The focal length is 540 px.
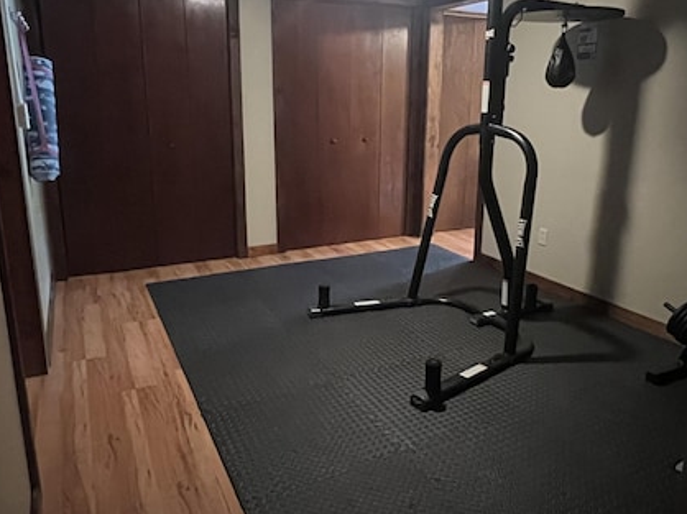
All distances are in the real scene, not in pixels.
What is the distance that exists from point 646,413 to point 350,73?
3182mm

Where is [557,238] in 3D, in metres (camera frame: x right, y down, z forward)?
(1.36, -0.12, 3.39)

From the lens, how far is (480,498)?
1716mm

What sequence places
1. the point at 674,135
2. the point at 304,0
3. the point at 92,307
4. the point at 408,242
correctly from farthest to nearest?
1. the point at 408,242
2. the point at 304,0
3. the point at 92,307
4. the point at 674,135

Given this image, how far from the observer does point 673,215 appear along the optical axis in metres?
2.71

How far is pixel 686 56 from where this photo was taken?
2539 mm

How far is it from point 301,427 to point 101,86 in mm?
2717

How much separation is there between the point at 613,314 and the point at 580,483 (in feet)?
5.18

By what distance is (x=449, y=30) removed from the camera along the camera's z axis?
4750 mm

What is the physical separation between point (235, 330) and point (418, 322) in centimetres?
99

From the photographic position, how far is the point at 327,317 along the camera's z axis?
3.09m

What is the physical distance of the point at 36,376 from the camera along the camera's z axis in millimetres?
2455

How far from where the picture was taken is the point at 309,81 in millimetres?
4149

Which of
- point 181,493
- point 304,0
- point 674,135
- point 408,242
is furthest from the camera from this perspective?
point 408,242

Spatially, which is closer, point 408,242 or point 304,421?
point 304,421

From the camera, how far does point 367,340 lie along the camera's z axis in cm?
280

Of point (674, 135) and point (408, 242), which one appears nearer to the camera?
point (674, 135)

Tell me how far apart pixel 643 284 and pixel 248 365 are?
2.12 metres

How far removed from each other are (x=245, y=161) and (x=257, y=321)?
1520 millimetres

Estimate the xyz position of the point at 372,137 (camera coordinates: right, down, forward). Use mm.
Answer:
(242, -1008, 4496)

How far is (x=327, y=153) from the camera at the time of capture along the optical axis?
14.3 ft

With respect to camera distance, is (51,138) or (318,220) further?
(318,220)

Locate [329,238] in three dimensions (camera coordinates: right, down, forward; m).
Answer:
(-0.12, -0.16, 4.60)
